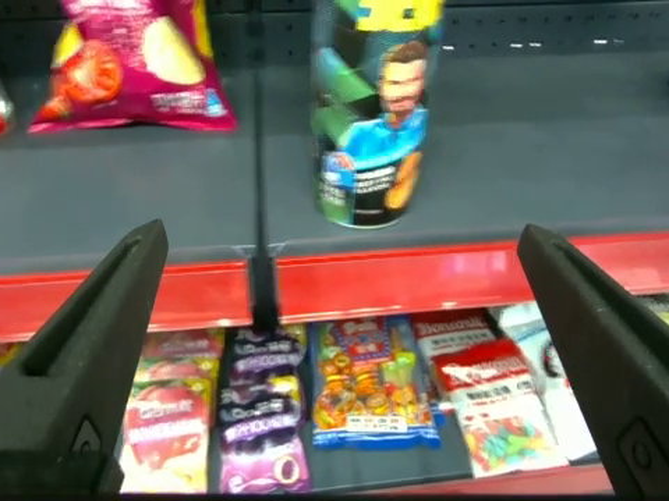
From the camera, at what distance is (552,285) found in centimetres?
11.1

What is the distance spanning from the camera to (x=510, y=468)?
1.881ft

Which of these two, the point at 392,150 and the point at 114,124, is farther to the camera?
the point at 114,124

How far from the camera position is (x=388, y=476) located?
560 millimetres

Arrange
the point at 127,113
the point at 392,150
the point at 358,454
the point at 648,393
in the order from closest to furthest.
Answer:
the point at 648,393 < the point at 392,150 < the point at 127,113 < the point at 358,454

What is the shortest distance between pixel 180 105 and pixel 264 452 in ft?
1.387

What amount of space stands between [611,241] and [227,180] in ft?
0.825

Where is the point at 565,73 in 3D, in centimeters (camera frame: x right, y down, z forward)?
(23.7, -18.4, 48.4)

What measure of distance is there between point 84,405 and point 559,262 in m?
0.104

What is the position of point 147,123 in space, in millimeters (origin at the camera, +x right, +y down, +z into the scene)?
(-161, -109, 382)

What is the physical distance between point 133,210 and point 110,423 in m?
0.230

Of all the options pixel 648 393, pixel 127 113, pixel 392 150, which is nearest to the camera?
pixel 648 393

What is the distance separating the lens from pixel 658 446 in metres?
0.077

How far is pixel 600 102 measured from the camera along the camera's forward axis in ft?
1.423

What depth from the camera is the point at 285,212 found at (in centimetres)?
29.2

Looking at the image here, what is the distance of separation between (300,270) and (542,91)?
13.13 inches

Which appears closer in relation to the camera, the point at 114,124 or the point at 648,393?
the point at 648,393

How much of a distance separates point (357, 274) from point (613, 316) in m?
0.181

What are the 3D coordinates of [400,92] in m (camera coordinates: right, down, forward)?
(0.032, -0.078, 0.227)

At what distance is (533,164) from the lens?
1.138ft

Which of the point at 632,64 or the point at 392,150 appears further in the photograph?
the point at 632,64

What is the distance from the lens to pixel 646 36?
0.526 m

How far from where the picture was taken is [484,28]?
50.0cm
